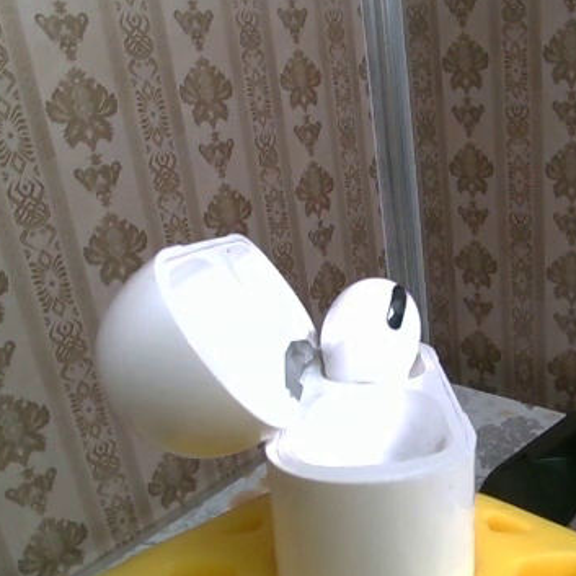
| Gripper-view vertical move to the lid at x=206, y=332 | up |
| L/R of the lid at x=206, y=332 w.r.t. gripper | left |
